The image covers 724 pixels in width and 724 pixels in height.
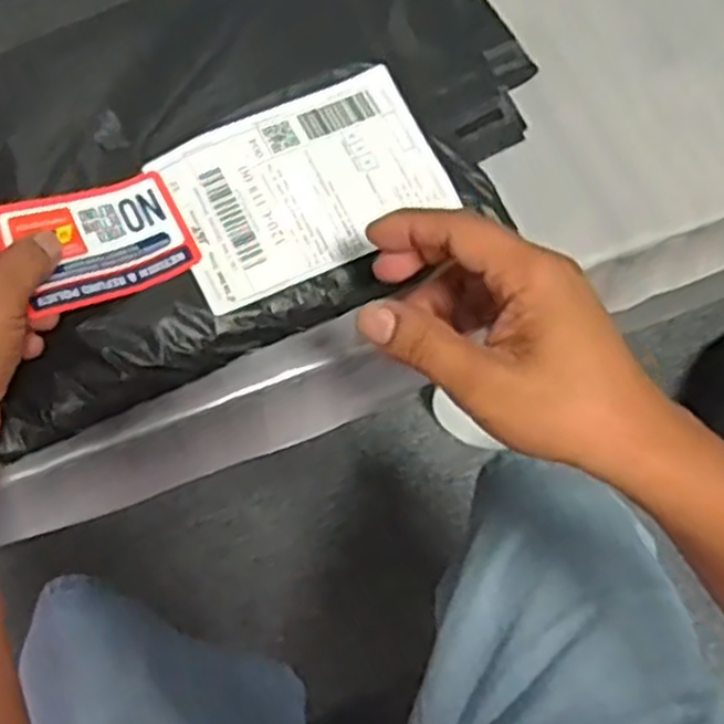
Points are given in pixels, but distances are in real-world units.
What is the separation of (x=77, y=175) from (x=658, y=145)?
0.341 m

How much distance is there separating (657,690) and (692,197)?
0.993 feet

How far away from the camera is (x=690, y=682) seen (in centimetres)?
57.4

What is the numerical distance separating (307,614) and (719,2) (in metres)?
0.776

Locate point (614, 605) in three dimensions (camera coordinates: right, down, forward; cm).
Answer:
(16.5, 16.7, 59.1)

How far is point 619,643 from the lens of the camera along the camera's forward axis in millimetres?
566

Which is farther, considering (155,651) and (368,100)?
(155,651)

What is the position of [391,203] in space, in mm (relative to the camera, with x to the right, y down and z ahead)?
(12, -83, 462)

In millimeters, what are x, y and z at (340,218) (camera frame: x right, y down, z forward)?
(-15, -75, 453)

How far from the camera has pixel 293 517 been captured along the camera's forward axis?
1064 mm

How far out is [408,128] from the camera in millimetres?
479

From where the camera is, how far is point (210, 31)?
49.7 cm

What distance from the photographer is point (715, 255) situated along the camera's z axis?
22.26 inches

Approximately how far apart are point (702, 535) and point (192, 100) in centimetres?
33.9

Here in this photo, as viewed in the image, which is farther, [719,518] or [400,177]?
[400,177]

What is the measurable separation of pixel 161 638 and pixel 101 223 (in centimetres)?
30.4

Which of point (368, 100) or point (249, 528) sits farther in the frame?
point (249, 528)

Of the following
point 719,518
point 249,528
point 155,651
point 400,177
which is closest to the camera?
point 719,518

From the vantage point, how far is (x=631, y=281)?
21.03 inches

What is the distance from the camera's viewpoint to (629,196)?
52.6 cm

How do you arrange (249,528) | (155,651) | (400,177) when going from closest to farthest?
1. (400,177)
2. (155,651)
3. (249,528)

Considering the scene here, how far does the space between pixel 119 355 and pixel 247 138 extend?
0.140 meters

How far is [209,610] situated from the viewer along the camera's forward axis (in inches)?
38.75
